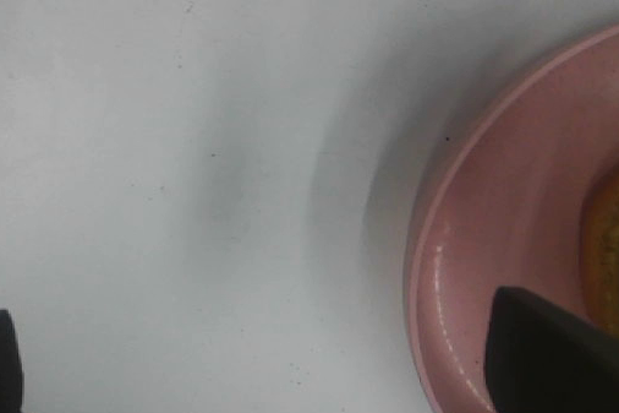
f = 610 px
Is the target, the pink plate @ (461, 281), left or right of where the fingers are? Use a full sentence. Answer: With respect to the fingers, the pink plate is located on the right.
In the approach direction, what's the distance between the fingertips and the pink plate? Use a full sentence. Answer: Along the gripper's pointing direction, the pink plate lies ahead of the fingertips by 12.3 cm.
